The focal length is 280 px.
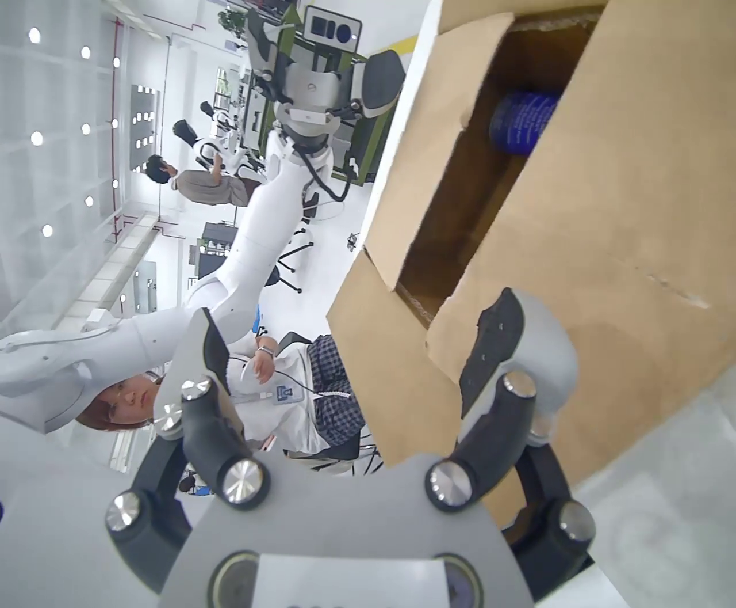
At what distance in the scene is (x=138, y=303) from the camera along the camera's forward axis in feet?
17.207

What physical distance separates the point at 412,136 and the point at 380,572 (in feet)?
1.031

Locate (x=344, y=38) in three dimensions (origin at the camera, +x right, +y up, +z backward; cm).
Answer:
(-1.8, 29.2, -30.0)

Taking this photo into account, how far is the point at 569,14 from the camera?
0.142 m

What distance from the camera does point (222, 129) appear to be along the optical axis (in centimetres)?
396.1

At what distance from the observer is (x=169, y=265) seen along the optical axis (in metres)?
5.497

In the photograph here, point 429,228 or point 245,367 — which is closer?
point 429,228

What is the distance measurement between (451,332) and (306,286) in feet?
9.147

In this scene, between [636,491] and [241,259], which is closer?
[636,491]

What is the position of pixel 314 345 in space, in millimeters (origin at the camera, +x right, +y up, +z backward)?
(-174, -204, -1040)

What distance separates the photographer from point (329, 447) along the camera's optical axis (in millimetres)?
945

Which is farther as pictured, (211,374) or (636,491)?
(636,491)

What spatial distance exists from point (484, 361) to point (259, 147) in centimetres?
199.5

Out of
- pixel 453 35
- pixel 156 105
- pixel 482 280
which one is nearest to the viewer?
pixel 482 280

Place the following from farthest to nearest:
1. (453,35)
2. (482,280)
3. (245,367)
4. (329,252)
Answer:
(329,252)
(245,367)
(453,35)
(482,280)

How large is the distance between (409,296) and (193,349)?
0.717 ft

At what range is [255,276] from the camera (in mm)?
491

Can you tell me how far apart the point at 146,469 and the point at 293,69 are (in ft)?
1.101

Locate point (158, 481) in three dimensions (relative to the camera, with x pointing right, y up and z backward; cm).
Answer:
(-5.0, -4.8, -6.5)

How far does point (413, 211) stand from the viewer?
0.872ft

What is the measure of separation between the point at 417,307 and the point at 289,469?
0.222 m

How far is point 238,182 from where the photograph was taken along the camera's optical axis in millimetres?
2570

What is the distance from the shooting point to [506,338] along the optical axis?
8.2cm
